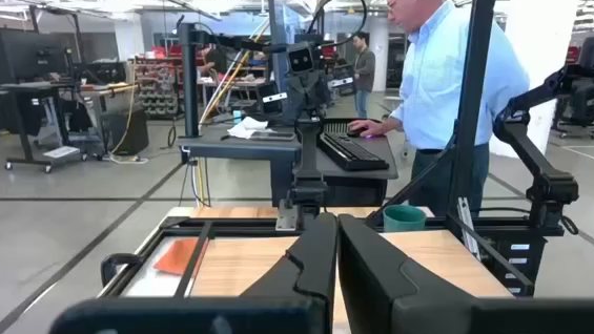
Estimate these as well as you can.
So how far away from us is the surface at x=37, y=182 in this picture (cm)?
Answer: It's about 352.3 centimeters away.
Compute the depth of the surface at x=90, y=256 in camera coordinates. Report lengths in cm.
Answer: Estimated at 234.0 centimeters.
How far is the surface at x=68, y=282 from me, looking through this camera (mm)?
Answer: Approximately 2103 millimeters.
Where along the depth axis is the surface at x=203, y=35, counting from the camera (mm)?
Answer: 1241 millimeters from the camera.
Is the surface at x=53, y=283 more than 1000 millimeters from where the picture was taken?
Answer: Yes.
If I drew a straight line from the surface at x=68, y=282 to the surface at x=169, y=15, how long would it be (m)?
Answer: About 3.686 meters, straight-line.
